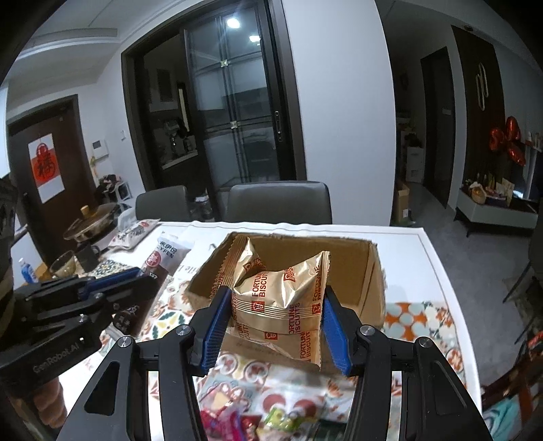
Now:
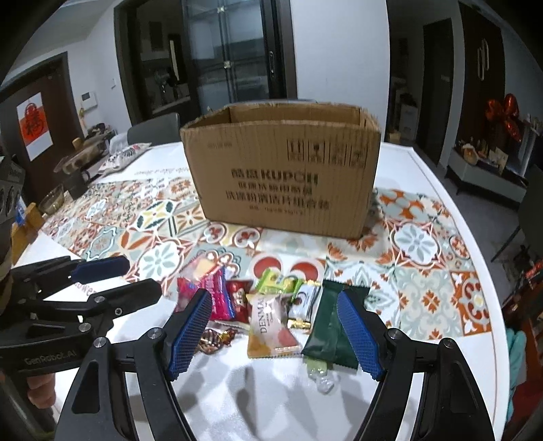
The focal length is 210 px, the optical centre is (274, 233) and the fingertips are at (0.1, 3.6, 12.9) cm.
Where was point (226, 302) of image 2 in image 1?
[240, 437]
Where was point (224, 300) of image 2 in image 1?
[239, 436]
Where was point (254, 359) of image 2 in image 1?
out of view
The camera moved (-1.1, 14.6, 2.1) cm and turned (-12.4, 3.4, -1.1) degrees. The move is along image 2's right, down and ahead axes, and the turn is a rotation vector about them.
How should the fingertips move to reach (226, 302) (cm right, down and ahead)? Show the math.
In image 1: (240, 437)
Lens distortion: too large to triangulate
Depth by eye ≈ 18.8 cm
Right of the camera ≈ -4.6 cm
Down from the camera ≈ 6.5 cm
Offset = (right, down, depth) − fingertips = (-4.6, 6.5, 18.8) − (0.1, 3.6, 12.9) = (-4.7, 2.9, 5.9) cm
Between the fingers? no
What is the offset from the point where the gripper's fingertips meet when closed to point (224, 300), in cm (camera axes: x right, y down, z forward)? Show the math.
In image 1: (239, 436)
Lens distortion: too large to triangulate
Depth by eye ≈ 18.9 cm
Right of the camera ≈ -4.8 cm
Down from the camera ≈ 6.3 cm
Offset = (right, down, depth) − fingertips = (-4.8, 6.3, 18.9) − (0.1, 3.6, 12.9) = (-4.9, 2.7, 6.0) cm
Between the fingers? no
